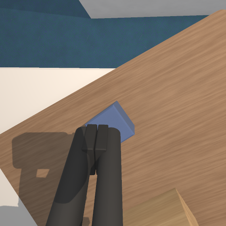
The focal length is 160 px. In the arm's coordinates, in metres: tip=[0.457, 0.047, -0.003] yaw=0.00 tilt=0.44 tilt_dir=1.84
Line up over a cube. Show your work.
Cube: at (115, 121)
Where the gripper would land: (105, 126)
Offset right in the picture ≈ 0.009 m
Offset up in the picture ≈ 0.006 m
Picture right, in the arm's axes = (cos(yaw), sin(yaw)) = (cos(0.00), sin(0.00)) = (1.000, 0.000)
Picture up, in the arm's axes = (-sin(yaw), cos(yaw)) = (0.000, 1.000)
Move = offset right * picture right + offset up * picture up = 0.009 * (1.000, 0.000) + 0.006 * (0.000, 1.000) = (0.009, 0.006) m
New position = tip + move = (0.457, 0.047) + (0.009, 0.006) = (0.466, 0.053) m
Length of the move = sqrt(0.009^2 + 0.006^2) = 0.011 m
Lined up before the move (within 0.02 m)? 0.011 < 0.02, so yes
